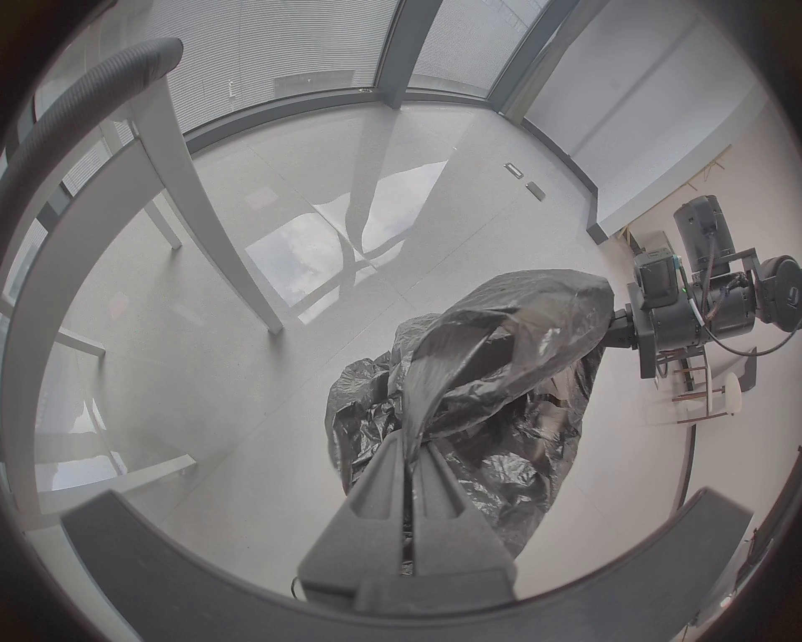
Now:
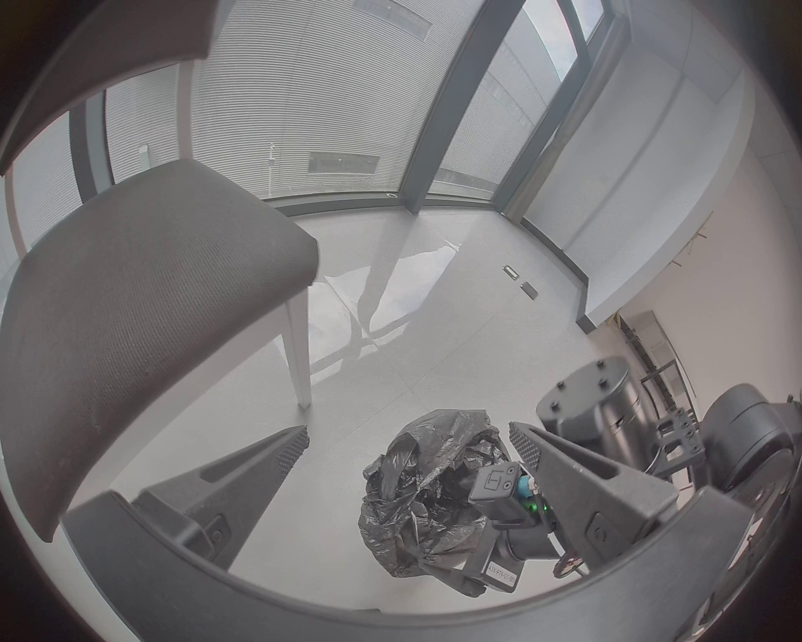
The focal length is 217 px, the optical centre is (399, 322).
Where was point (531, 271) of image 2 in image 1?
[537, 172]
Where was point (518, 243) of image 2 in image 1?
[519, 144]
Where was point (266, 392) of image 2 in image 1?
[232, 323]
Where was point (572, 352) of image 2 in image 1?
[583, 260]
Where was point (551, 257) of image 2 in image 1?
[557, 163]
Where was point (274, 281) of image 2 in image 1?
moved
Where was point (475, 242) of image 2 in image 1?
[470, 139]
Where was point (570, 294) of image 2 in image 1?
[579, 202]
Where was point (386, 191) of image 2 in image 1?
[358, 86]
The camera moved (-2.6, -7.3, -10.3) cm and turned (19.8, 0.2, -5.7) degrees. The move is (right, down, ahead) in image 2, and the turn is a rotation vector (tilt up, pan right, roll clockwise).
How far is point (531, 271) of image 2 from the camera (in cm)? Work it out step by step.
In image 1: (537, 172)
Lens distortion: too large to triangulate
Estimated depth ≈ 146.4 cm
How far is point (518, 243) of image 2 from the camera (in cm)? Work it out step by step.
In image 1: (519, 144)
Lens distortion: too large to triangulate
Estimated depth ≈ 173.6 cm
